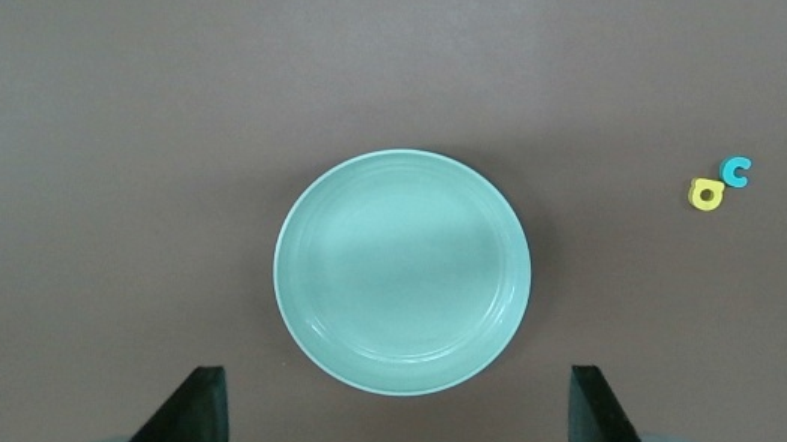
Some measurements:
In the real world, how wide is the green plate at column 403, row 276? 19.6 cm.
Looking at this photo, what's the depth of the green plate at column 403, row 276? 46.7 cm.
